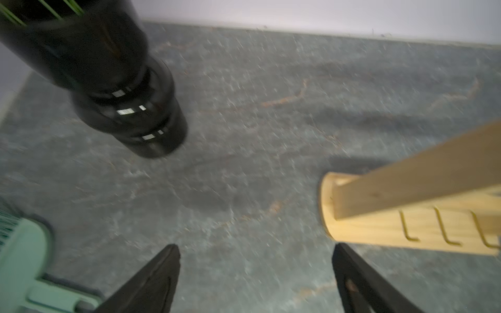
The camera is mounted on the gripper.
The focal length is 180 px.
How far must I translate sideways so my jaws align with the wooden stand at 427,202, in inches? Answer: 4.9 inches right
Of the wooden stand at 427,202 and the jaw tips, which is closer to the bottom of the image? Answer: the jaw tips
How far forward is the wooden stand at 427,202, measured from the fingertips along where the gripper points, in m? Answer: around 0.036 metres
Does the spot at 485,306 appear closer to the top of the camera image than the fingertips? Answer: no
